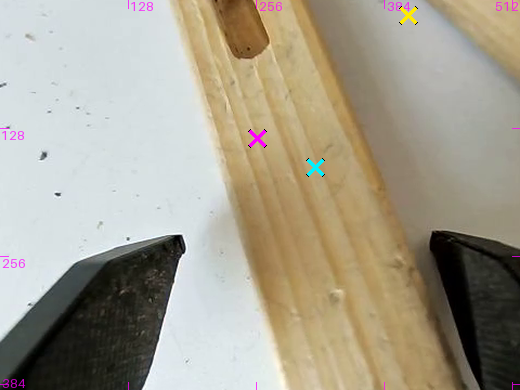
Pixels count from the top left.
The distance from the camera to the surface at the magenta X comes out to 10.5cm.
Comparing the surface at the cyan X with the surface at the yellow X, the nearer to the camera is the surface at the cyan X.
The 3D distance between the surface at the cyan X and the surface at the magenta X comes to 2.1cm.
